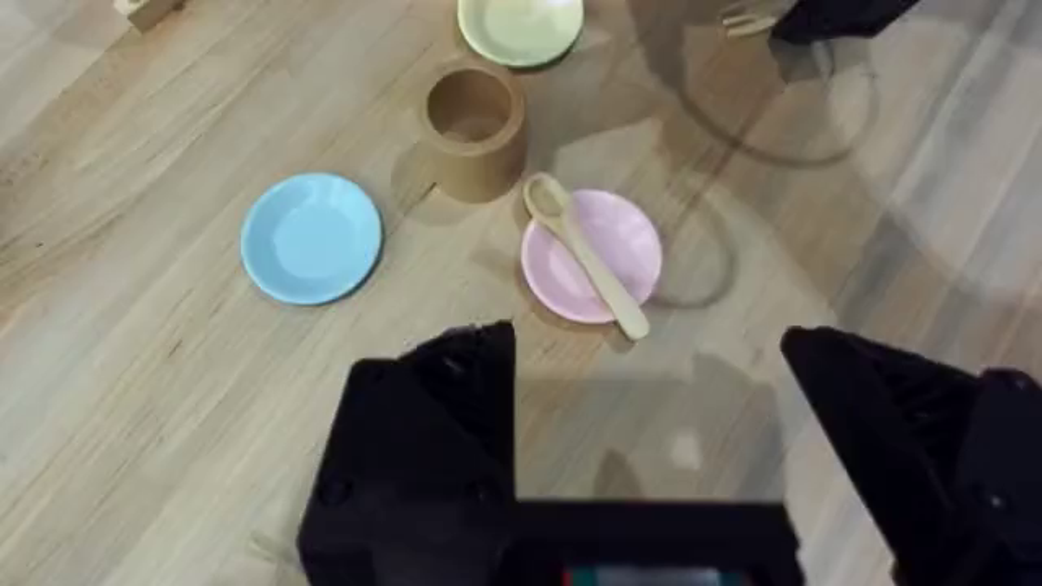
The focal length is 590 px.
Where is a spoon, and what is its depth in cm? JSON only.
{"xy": [547, 197], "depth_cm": 33.8}
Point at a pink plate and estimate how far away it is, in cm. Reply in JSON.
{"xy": [616, 227], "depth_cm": 34.3}
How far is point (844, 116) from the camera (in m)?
0.370
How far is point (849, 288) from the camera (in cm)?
34.1
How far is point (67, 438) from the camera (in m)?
0.318
